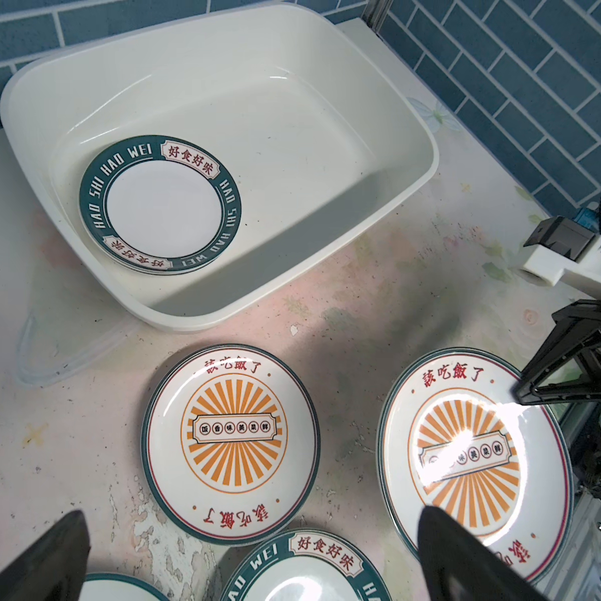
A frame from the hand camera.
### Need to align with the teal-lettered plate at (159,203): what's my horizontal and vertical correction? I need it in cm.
11.2 cm left / 2.2 cm up

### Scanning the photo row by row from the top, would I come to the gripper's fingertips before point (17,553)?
yes

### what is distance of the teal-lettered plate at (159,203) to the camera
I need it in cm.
40.0 cm

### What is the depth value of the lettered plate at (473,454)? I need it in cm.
29.0 cm

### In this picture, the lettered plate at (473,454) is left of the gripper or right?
right

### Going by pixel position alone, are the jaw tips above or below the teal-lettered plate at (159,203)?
below

